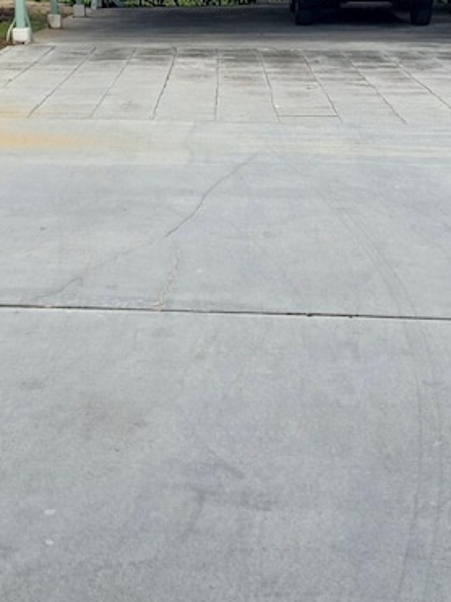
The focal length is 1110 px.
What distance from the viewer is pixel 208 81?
35.6 ft

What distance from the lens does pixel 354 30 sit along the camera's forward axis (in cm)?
1587

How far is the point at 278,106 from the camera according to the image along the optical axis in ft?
31.2

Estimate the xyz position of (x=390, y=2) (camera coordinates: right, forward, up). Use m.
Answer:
(2.33, 15.28, 4.19)

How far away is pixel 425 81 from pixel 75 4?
9.52 m

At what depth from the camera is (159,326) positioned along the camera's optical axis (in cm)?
451

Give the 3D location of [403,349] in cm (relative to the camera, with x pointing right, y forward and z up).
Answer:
(68, 432, -18)

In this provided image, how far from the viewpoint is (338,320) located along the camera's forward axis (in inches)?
181

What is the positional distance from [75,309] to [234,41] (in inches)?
412

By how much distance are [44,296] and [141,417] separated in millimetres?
1246

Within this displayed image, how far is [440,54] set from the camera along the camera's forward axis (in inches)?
514

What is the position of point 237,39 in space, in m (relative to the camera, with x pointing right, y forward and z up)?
(0.17, 14.72, 3.52)

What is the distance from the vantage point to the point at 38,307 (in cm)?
469

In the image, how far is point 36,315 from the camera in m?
4.60

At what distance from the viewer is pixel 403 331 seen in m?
4.49
